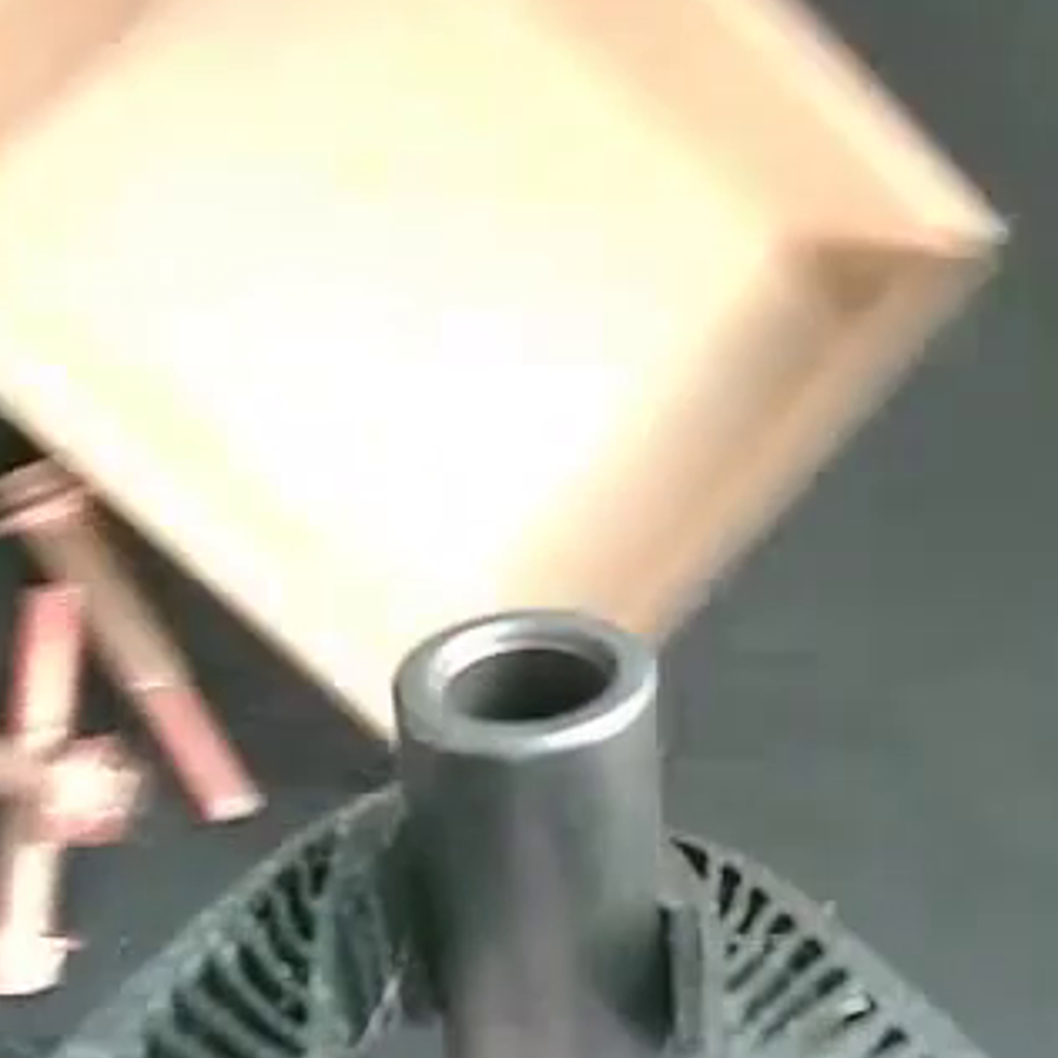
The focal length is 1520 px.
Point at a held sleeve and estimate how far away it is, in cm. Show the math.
Pixel: (527, 751)
Endpoints: (414, 871), (662, 860)
Size in pixels = sqrt((662 - 414)^2 + (871 - 860)^2) = 248 px
Physical size: about 1.9 cm
Distance from the camera = focal length * physical size / size in pixels = 1520 * 1.9 / 248 = 11.6 cm
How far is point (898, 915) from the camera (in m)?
0.336
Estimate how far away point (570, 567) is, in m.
0.320
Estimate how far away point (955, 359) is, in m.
0.353
